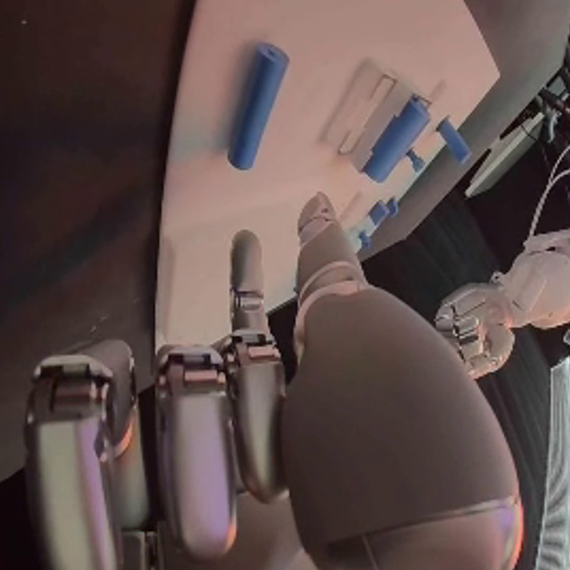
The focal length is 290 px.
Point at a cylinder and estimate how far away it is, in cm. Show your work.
Position in the image: (258, 105)
Edge pixels: (232, 167), (275, 47)
Span in pixels = √((275 - 232)² + (167 - 47)²) = 127 px
Real span ≈ 5.0 cm
Depth = focal length × real span / span in pixels = 290 × 5.0 / 127 = 11.4 cm
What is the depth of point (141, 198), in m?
0.128
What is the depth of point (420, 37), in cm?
14.8
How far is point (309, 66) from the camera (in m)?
0.127
